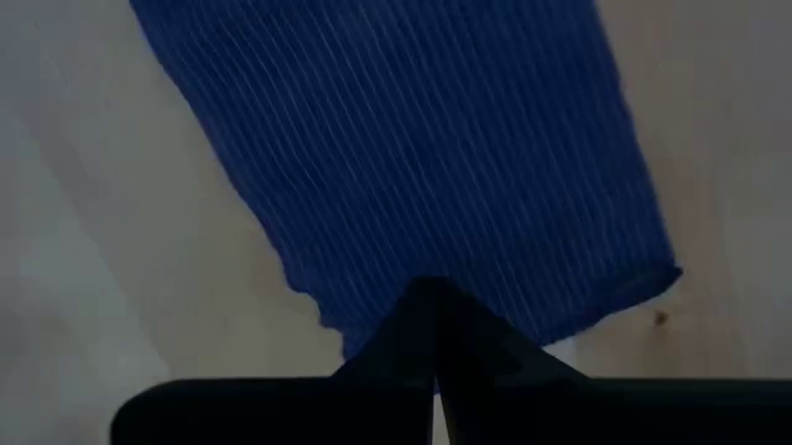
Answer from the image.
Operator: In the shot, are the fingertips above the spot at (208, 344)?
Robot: Yes
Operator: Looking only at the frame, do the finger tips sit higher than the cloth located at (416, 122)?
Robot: No
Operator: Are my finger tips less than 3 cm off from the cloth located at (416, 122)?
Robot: No
